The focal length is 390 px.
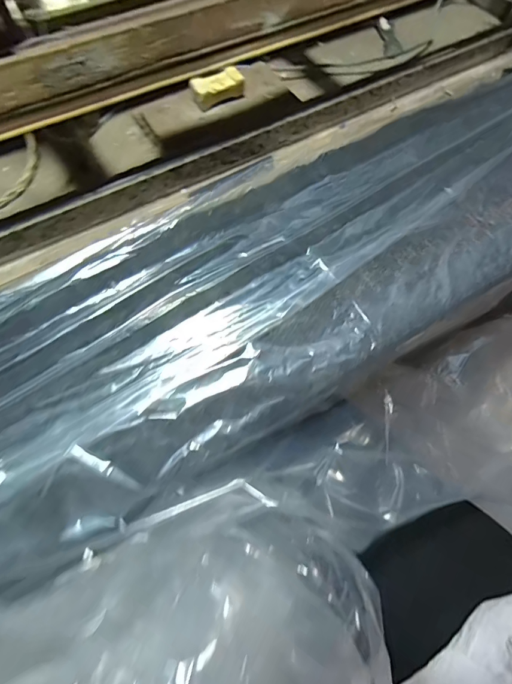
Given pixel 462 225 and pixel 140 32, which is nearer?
pixel 140 32

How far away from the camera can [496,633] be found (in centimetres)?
26.6

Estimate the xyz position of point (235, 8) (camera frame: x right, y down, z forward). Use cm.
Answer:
(-1.4, -23.7, 27.6)

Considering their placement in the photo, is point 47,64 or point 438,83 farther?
point 438,83

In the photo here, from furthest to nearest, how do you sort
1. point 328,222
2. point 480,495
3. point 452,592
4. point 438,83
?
point 480,495 → point 438,83 → point 452,592 → point 328,222

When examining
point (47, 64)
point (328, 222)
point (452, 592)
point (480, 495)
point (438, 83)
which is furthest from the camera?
point (480, 495)

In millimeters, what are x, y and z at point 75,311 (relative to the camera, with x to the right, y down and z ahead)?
(-134, -23, 288)

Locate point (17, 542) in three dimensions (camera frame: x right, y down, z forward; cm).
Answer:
(-14.3, 12.0, 23.3)

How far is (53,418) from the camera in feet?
0.882

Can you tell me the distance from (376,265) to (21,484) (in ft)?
1.016

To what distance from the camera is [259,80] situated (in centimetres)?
38.9

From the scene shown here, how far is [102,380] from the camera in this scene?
0.280 m

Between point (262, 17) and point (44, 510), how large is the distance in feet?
1.227

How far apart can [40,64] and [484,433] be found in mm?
769

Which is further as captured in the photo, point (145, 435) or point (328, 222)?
point (328, 222)

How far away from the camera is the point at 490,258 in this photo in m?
0.339

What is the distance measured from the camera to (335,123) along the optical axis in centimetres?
39.7

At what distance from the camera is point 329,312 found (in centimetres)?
31.1

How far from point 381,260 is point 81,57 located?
0.857ft

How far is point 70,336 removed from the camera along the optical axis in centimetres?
28.5

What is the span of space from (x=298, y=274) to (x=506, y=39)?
40.0 cm

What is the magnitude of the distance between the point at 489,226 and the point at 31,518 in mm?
426

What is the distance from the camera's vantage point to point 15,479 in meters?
0.252
